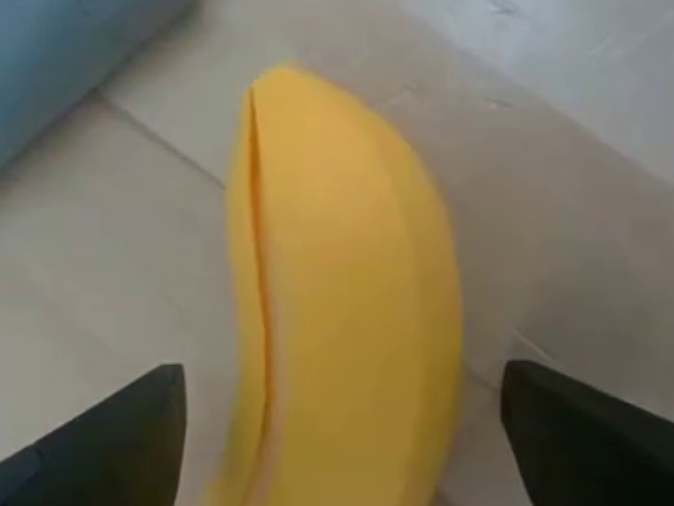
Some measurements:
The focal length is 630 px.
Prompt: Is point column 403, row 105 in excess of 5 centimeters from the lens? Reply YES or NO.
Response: YES.

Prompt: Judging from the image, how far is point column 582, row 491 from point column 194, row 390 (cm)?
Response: 7.3

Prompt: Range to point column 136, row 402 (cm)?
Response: 8.5

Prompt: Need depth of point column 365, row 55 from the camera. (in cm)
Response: 11.3

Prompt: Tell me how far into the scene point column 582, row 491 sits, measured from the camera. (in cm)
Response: 8.5

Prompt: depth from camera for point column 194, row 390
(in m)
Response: 0.124

